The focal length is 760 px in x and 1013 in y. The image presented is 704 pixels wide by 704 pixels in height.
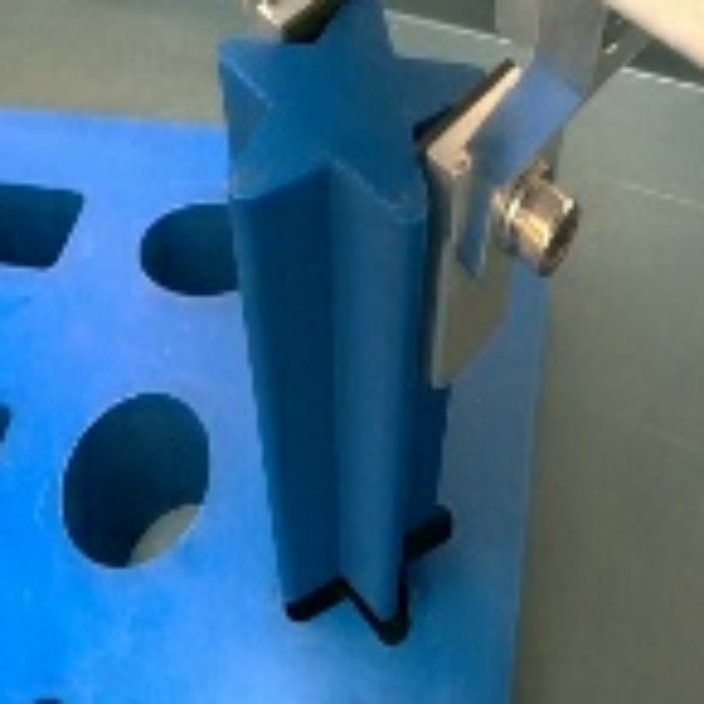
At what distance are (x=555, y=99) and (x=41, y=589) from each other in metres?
0.163

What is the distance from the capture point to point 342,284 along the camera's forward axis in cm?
12.5

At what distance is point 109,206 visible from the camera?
0.266m

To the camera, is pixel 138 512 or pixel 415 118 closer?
pixel 415 118

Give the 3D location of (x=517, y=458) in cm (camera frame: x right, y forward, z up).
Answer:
(4.5, 20.5, -2.2)

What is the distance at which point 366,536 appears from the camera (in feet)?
0.516

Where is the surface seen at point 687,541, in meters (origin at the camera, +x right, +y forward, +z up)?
(0.108, 0.241, -0.046)

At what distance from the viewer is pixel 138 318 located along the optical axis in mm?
241

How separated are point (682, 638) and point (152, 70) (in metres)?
0.307

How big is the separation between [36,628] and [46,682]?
1.2 cm

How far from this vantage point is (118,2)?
417 mm

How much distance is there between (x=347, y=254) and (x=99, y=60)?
1.042ft

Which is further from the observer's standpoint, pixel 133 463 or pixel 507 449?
pixel 133 463

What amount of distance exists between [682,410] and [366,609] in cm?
14.0

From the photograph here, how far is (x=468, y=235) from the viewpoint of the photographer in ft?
0.382

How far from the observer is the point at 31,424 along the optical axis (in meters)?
0.225

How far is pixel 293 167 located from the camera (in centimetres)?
11.5

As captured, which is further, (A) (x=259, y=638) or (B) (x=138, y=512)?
(B) (x=138, y=512)

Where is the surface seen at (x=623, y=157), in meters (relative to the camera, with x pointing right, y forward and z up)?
(0.115, 0.323, 0.061)

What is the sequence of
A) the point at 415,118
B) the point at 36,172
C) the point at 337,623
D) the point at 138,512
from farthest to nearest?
1. the point at 36,172
2. the point at 138,512
3. the point at 337,623
4. the point at 415,118

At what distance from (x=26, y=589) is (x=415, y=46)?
25.9 cm

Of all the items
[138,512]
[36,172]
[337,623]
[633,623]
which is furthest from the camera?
[36,172]

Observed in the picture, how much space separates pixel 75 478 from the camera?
22.2cm
